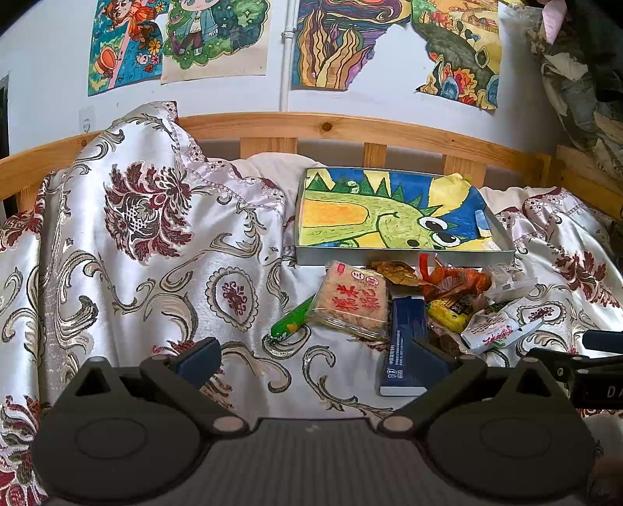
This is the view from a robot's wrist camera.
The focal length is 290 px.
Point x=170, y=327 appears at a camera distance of 0.213 metres.
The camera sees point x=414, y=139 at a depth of 0.553 metres.
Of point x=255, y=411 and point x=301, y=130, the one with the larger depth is point x=301, y=130.
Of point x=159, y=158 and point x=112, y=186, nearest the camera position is point x=112, y=186.
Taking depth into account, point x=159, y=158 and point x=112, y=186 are 0.096 metres apart.
